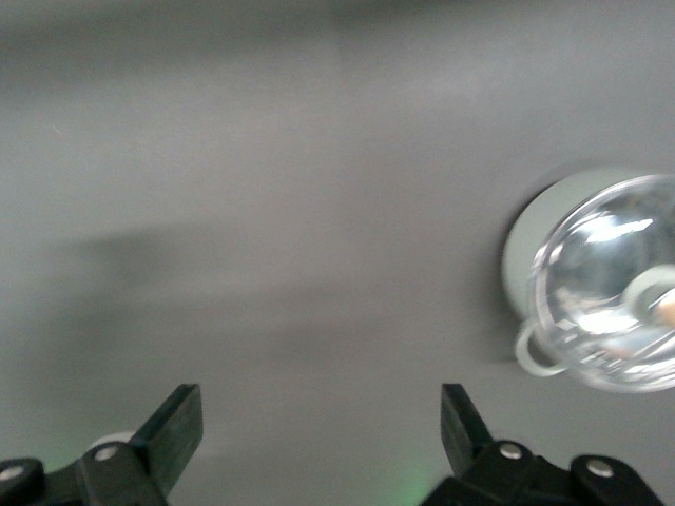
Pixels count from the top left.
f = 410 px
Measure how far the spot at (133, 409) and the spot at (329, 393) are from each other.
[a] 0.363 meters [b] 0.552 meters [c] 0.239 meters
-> a
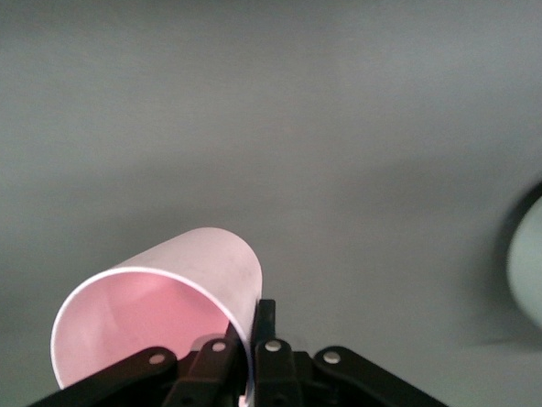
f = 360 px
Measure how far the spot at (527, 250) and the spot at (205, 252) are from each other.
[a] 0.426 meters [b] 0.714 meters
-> a
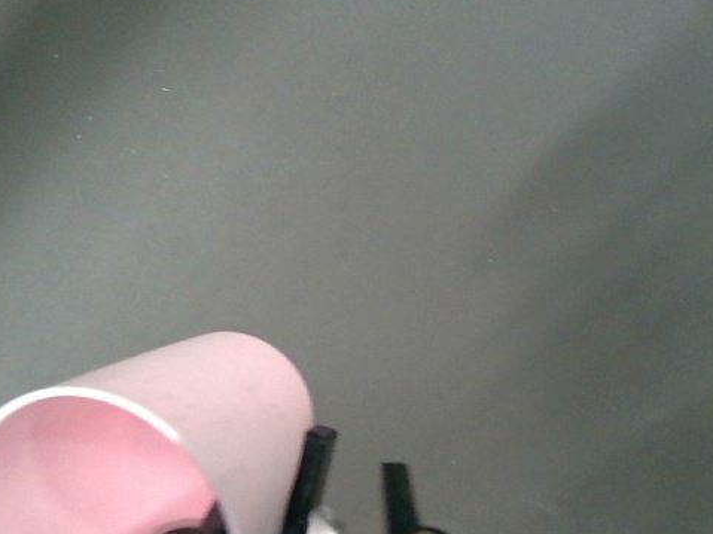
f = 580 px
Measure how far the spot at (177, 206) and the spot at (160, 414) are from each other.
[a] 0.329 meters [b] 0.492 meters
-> b
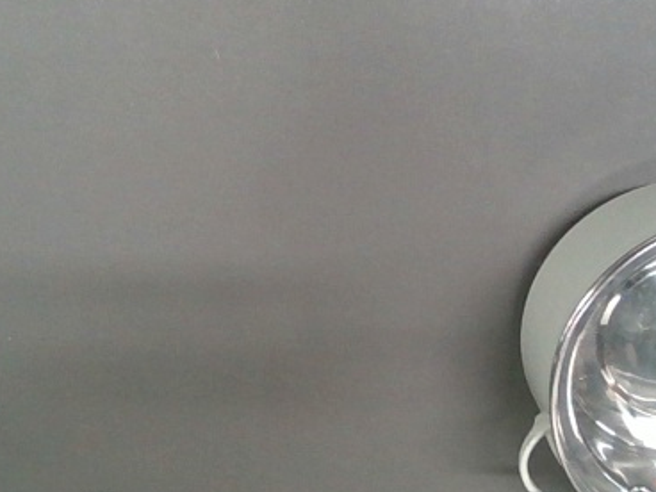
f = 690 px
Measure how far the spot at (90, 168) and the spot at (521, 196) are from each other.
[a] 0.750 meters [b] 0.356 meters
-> b
